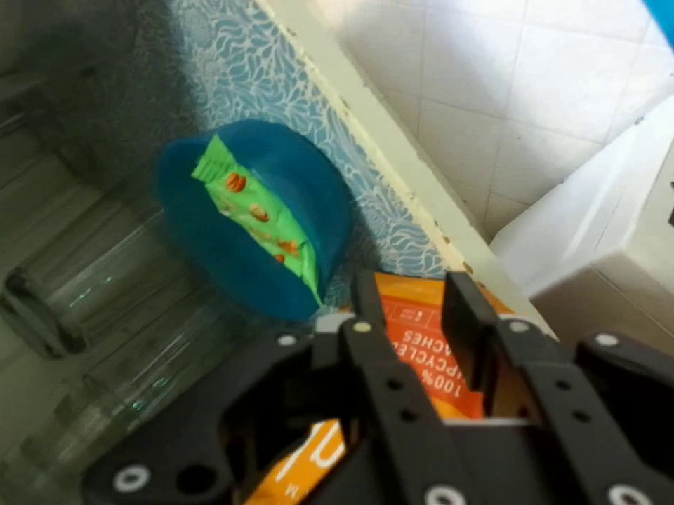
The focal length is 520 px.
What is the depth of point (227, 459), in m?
0.10
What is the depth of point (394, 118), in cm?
67.3
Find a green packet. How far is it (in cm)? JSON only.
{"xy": [250, 205], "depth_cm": 23.7}
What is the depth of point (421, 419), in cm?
8.8
